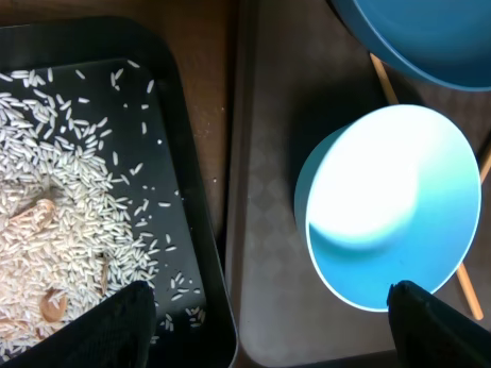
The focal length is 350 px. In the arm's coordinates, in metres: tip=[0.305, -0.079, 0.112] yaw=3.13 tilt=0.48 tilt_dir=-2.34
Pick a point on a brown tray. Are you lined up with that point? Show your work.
Brown tray: at (306, 81)
Spot straight below the gripper: (209, 223)
Gap right in the image ≈ 0.066 m
Gap up in the image ≈ 0.080 m
Image right, in the arm's axes = (cos(yaw), sin(yaw)) = (cos(3.13), sin(3.13)) = (-1.000, 0.012)
Image up, in the arm's axes = (-sin(yaw), cos(yaw)) = (-0.012, -1.000)
Move = gap right · image right + gap up · image up = 0.066 · (-1.000, 0.012) + 0.080 · (-0.012, -1.000) = (-0.067, -0.079) m
New position = tip + move = (0.305, -0.079) + (-0.067, -0.079) = (0.238, -0.158) m
Distance to move = √((-0.067)² + (-0.079)²) = 0.104 m
Lined up (within 0.02 m)? 0.104 ≥ 0.02, so no
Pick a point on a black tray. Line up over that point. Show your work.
Black tray: at (89, 44)
Spot straight below the gripper: (209, 223)
Gap right in the image ≈ -0.054 m
Gap up in the image ≈ 0.088 m
Image right, in the arm's axes = (cos(yaw), sin(yaw)) = (cos(3.13), sin(3.13)) = (-1.000, 0.012)
Image up, in the arm's axes = (-sin(yaw), cos(yaw)) = (-0.012, -1.000)
Move = gap right · image right + gap up · image up = -0.054 · (-1.000, 0.012) + 0.088 · (-0.012, -1.000) = (0.053, -0.089) m
New position = tip + move = (0.305, -0.079) + (0.053, -0.089) = (0.358, -0.168) m
Distance to move = √(0.053² + (-0.089)²) = 0.104 m
Lined up to begin with (within 0.02 m)? 0.104 ≥ 0.02, so no
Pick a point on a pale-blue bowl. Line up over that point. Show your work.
Pale-blue bowl: at (387, 197)
Spot straight below the gripper: (209, 223)
Gap right in the image ≈ 0.125 m
Gap up in the image ≈ 0.005 m
Image right, in the arm's axes = (cos(yaw), sin(yaw)) = (cos(3.13), sin(3.13)) = (-1.000, 0.012)
Image up, in the arm's axes = (-sin(yaw), cos(yaw)) = (-0.012, -1.000)
Move = gap right · image right + gap up · image up = 0.125 · (-1.000, 0.012) + 0.005 · (-0.012, -1.000) = (-0.125, -0.004) m
New position = tip + move = (0.305, -0.079) + (-0.125, -0.004) = (0.180, -0.083) m
Distance to move = √((-0.125)² + (-0.004)²) = 0.125 m
Lined up to begin with (within 0.02 m)? 0.125 ≥ 0.02, so no
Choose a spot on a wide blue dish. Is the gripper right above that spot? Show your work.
Wide blue dish: at (467, 36)
Spot straight below the gripper: (209, 223)
Gap right in the image ≈ 0.185 m
Gap up in the image ≈ 0.117 m
Image right, in the arm's axes = (cos(yaw), sin(yaw)) = (cos(3.13), sin(3.13)) = (-1.000, 0.012)
Image up, in the arm's axes = (-sin(yaw), cos(yaw)) = (-0.012, -1.000)
Move = gap right · image right + gap up · image up = 0.185 · (-1.000, 0.012) + 0.117 · (-0.012, -1.000) = (-0.186, -0.115) m
New position = tip + move = (0.305, -0.079) + (-0.186, -0.115) = (0.119, -0.194) m
Distance to move = √((-0.186)² + (-0.115)²) = 0.219 m
Lined up (within 0.02 m)? 0.219 ≥ 0.02, so no
